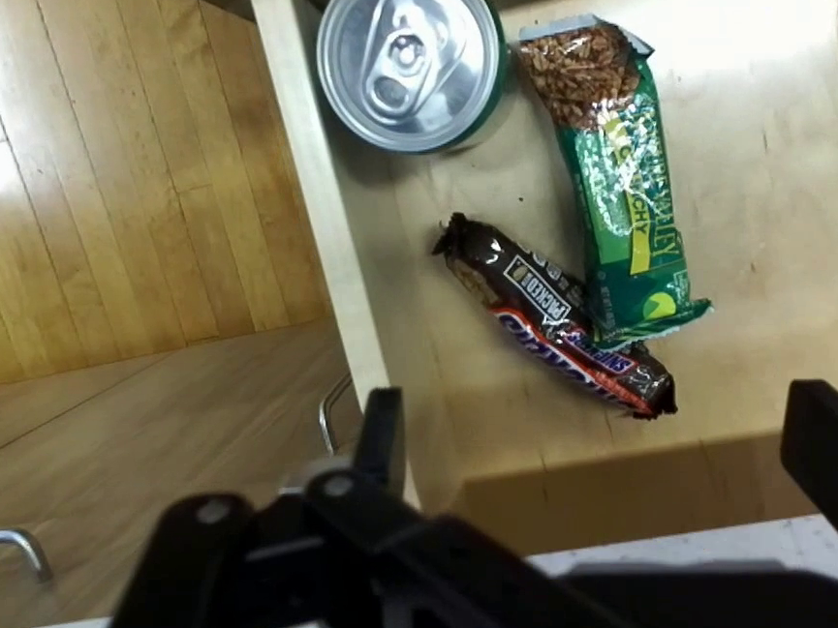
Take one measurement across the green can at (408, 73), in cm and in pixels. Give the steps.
True size ~ 5.5 cm
Edges: (319, 73), (502, 73)
Size in the image = 502 - 319 = 183 px
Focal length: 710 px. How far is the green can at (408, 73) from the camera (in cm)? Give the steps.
Depth = focal length * true size / size in the image = 710 * 5.5 / 183 = 21.3 cm
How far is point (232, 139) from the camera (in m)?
1.031
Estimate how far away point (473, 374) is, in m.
0.339
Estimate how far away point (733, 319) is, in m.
0.319
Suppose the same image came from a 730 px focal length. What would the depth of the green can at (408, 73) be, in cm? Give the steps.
Depth = focal length * true size / size in the image = 730 * 5.5 / 183 = 21.9 cm
